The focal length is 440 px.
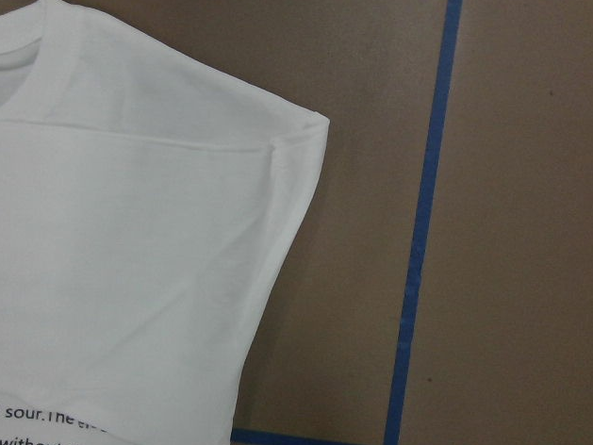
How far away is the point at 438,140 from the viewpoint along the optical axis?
0.990 feet

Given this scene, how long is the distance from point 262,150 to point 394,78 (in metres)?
0.10

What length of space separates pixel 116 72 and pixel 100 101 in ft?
0.08

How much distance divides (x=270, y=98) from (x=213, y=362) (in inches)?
7.35

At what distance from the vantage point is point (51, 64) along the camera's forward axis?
30.3 cm

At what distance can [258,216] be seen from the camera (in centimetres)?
30.2

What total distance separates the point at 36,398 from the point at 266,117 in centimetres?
25.1

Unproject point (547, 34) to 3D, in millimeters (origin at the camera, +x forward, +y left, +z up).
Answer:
(300, -174, 131)

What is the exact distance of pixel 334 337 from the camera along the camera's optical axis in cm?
30.3

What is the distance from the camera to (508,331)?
11.90 inches

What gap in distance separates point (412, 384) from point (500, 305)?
0.08m

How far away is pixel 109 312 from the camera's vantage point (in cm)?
30.2

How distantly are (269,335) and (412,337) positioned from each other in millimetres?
100

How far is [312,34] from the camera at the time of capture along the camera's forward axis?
302 mm

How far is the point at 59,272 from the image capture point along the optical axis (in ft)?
0.99

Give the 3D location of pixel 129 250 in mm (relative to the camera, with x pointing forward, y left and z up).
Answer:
(303, 116, -19)

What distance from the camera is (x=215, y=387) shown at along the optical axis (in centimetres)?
30.1

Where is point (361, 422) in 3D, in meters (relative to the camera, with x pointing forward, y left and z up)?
(0.303, -0.045, -0.140)
